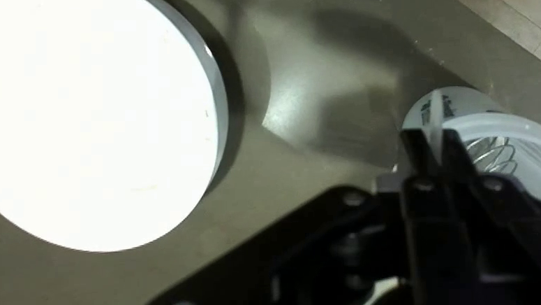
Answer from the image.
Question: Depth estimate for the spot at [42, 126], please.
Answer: About 32.3cm

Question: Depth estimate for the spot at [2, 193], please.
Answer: About 33.6cm

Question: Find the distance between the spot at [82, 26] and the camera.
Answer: About 29.6cm

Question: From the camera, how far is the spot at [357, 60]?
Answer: About 33.0cm

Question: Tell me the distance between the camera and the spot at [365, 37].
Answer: About 32.4cm

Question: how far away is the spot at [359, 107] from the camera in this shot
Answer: About 34.0cm

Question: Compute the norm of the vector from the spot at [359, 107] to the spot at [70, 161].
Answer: About 18.2cm

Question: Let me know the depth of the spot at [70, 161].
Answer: About 32.7cm

